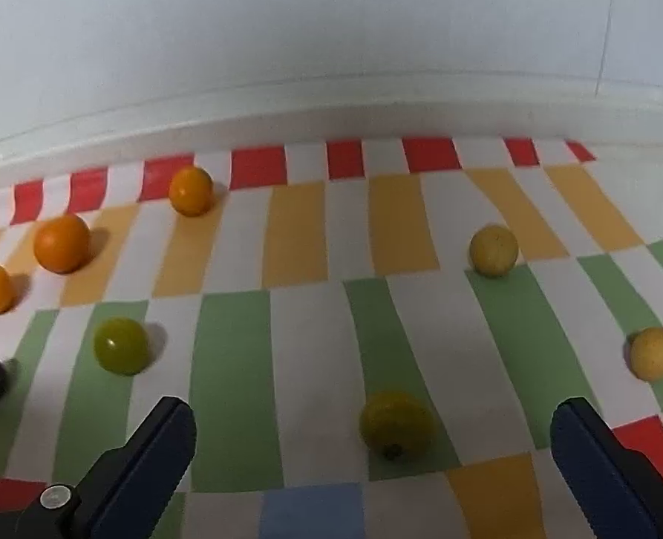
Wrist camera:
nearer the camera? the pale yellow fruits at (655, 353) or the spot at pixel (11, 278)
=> the pale yellow fruits at (655, 353)
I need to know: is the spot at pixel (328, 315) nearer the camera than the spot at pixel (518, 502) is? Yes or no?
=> no
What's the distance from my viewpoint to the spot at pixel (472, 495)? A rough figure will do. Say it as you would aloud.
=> six inches
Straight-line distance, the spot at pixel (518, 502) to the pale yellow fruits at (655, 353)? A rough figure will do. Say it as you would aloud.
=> four inches
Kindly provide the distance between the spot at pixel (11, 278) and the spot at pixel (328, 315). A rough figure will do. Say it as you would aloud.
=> nine inches
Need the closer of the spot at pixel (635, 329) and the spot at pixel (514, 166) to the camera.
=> the spot at pixel (635, 329)
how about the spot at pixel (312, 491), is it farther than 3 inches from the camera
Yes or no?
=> yes
